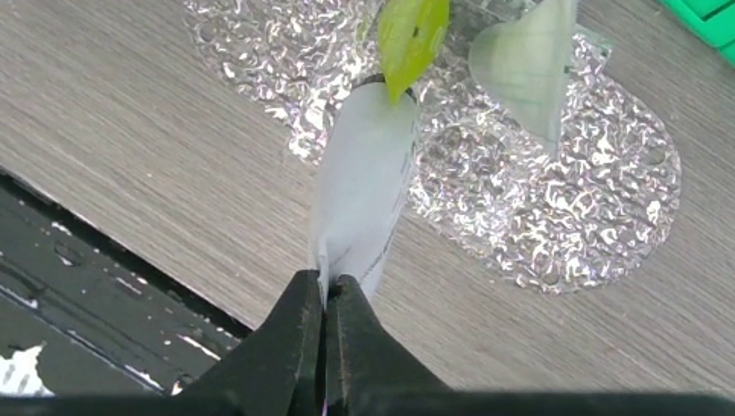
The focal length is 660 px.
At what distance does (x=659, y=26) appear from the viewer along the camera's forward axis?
0.33m

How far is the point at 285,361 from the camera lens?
91 mm

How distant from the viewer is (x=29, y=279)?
393mm

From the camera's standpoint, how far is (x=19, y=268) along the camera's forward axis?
39.1 cm

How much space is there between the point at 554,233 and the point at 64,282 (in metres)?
0.29

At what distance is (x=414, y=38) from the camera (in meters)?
0.20

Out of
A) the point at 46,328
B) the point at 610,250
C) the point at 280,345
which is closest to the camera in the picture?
the point at 280,345

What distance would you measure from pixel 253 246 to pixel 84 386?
0.484 ft

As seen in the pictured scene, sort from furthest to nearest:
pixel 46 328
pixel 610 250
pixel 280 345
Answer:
pixel 46 328 → pixel 610 250 → pixel 280 345

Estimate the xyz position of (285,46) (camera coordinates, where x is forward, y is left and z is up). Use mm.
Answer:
(345, 44, 85)

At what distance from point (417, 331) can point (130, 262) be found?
176 mm

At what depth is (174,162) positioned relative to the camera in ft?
1.20

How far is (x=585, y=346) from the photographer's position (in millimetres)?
383

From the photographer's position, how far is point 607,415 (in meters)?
0.03

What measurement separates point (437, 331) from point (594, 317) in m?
0.09

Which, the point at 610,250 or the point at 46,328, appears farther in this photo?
the point at 46,328

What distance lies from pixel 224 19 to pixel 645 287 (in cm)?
27.1

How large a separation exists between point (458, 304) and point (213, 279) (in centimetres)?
14.3

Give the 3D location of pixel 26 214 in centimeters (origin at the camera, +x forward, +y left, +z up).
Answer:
(38.0, 20.3, -0.4)

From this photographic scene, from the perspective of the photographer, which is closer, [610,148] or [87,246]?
[610,148]

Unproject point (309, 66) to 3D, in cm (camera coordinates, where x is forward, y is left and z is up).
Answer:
(34.7, 3.1, 7.5)

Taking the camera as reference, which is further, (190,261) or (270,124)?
(190,261)

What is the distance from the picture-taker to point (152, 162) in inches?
14.47
